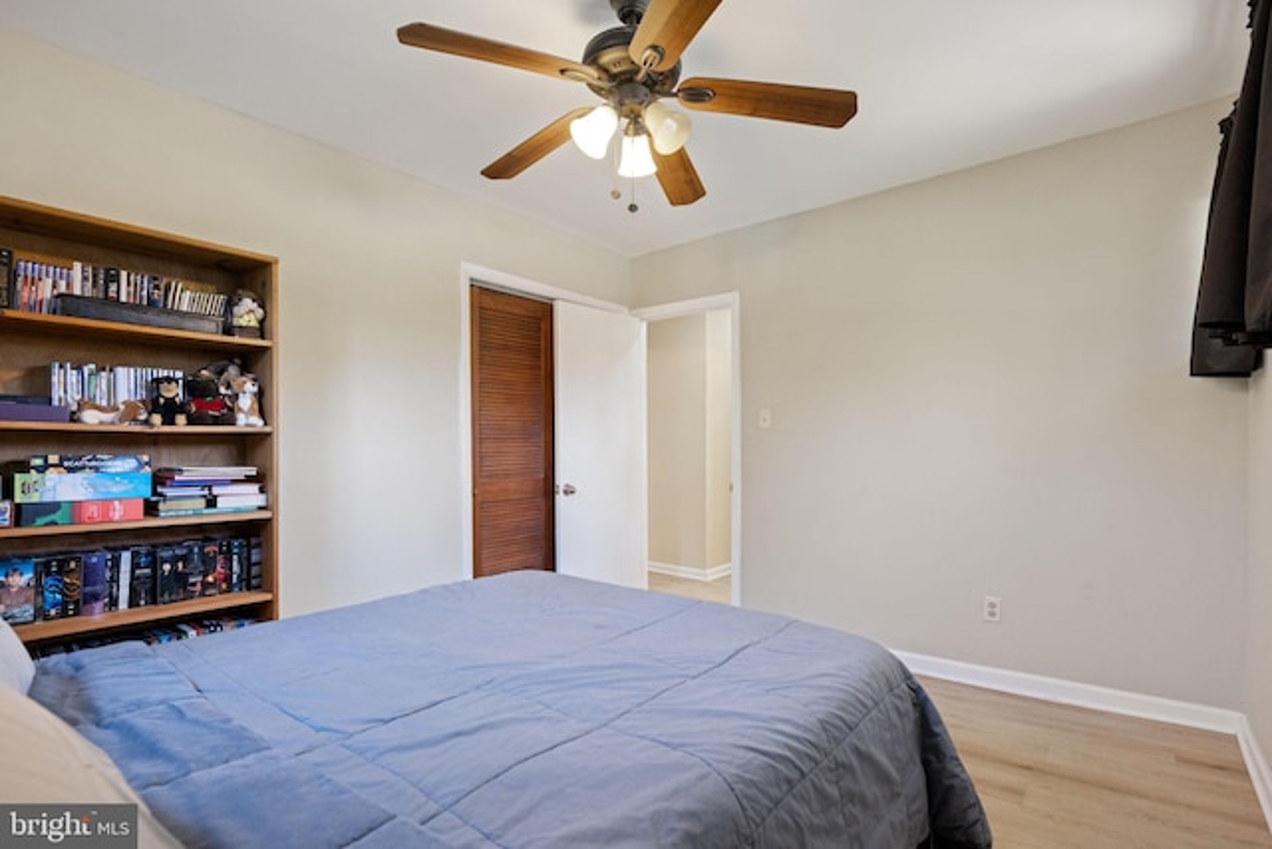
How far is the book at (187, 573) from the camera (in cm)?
217.2
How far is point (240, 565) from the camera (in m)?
2.305
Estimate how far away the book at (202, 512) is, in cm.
211.6
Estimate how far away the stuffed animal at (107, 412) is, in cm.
199.9
